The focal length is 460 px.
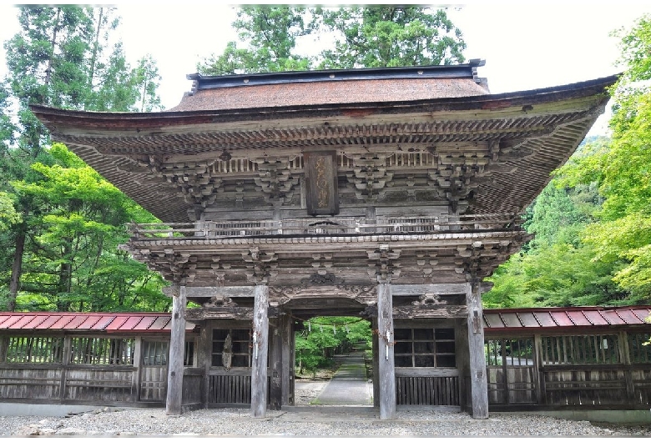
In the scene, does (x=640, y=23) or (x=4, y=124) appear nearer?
(x=640, y=23)

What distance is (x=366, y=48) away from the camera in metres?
24.9

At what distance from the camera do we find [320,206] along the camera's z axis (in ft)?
33.9

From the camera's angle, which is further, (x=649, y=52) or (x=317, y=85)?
(x=317, y=85)

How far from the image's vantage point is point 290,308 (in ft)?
39.6

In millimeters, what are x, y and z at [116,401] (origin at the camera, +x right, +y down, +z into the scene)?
(-5435, 4697, 12039)

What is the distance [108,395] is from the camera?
12117 millimetres

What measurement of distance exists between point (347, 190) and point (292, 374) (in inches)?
209

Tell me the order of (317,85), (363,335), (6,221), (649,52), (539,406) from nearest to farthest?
(649,52) → (539,406) → (317,85) → (6,221) → (363,335)

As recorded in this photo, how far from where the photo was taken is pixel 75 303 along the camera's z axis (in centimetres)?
1939

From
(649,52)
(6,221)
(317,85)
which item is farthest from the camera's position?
(6,221)

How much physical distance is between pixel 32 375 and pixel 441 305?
10857mm

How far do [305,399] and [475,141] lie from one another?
34.1 ft

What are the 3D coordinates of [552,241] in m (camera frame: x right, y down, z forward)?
(13.91, 1.25, 28.42)

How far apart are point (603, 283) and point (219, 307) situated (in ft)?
42.8

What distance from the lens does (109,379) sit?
12.2m

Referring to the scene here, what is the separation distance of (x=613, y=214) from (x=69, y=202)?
19256 mm

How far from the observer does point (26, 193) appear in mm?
18672

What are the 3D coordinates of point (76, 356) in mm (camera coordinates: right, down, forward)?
(-6674, 3633, 12406)

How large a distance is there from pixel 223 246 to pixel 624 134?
749 cm

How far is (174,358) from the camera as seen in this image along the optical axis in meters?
10.0

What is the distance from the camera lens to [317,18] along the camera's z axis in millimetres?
26469

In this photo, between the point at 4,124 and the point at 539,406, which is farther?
the point at 4,124
